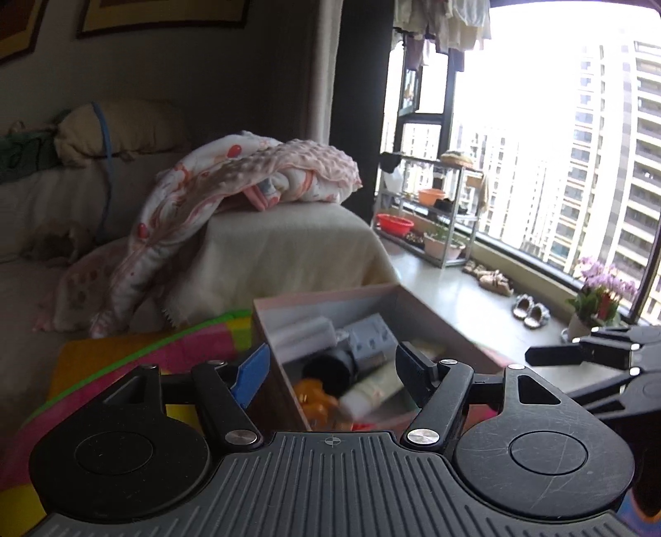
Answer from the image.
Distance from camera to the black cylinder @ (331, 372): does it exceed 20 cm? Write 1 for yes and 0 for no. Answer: 1
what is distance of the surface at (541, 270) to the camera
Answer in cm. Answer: Around 177.2 cm.
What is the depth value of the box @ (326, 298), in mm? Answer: Around 368 mm.
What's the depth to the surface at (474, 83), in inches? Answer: Around 82.5 in.
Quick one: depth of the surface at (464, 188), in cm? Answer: Around 214.6 cm.
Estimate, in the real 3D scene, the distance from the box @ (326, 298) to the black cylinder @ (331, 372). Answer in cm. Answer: Around 10.9 cm.
